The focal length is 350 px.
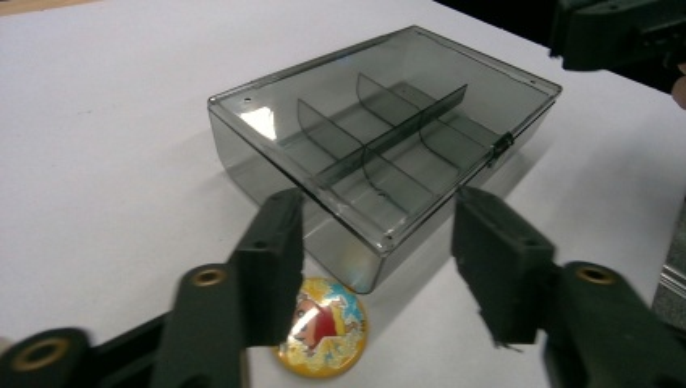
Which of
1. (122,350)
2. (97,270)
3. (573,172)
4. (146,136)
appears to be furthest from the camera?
(573,172)

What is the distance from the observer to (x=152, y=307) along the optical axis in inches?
6.05

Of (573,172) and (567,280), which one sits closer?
(567,280)

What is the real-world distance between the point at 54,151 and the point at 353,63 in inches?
7.75

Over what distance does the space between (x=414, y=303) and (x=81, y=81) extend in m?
0.281

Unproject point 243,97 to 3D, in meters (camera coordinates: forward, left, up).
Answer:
(0.193, 0.055, 0.053)

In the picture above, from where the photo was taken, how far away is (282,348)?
143 millimetres

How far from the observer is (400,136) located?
23.0 centimetres

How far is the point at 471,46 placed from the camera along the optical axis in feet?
1.249

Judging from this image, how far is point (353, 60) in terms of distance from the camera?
0.247 metres

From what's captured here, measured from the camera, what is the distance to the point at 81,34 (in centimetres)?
30.2

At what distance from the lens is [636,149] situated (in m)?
0.280

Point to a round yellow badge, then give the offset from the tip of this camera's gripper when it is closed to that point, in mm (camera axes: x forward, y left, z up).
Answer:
[322,338], offset (34, 18, -54)

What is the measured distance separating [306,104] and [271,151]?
7.6 centimetres

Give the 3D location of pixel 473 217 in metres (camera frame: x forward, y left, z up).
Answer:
(0.082, -0.030, -0.005)

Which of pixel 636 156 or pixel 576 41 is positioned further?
pixel 636 156

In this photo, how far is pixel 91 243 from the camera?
0.562 ft

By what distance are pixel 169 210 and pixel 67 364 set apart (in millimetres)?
151
